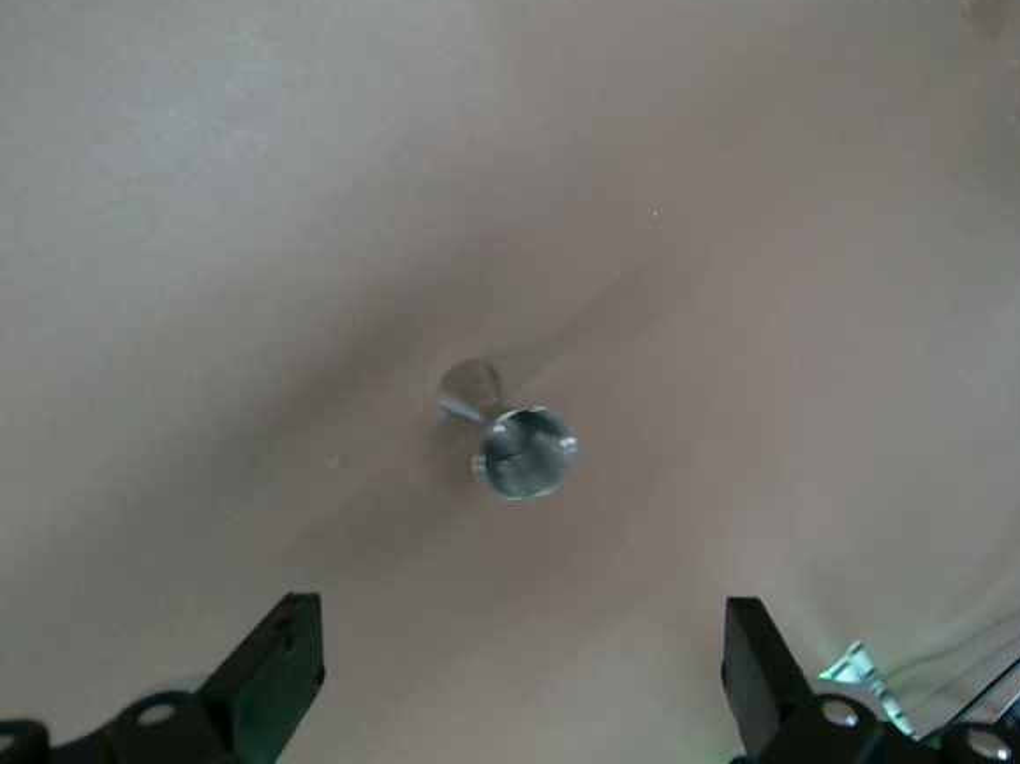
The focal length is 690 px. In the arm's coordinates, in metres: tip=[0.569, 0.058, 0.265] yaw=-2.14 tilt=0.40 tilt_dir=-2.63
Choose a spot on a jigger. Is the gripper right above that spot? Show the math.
Jigger: pixel (525, 451)
Where the gripper would land: (392, 342)
Error right in the picture ≈ 0.054 m
Error up in the picture ≈ -0.044 m
Picture right, in the arm's axes = (cos(yaw), sin(yaw)) = (cos(-2.14), sin(-2.14)) = (-0.539, -0.842)
Picture up, in the arm's axes = (-sin(yaw), cos(yaw)) = (0.842, -0.539)
Move = error right × picture right + error up × picture up = 0.054 × (-0.539, -0.842) + (-0.044) × (0.842, -0.539) = (-0.066, -0.022) m
New position = tip + move = (0.569, 0.058) + (-0.066, -0.022) = (0.503, 0.036) m
Length of the move = √((-0.066)² + (-0.022)²) = 0.070 m
Lined up (within 0.02 m)? 0.070 ≥ 0.02, so no
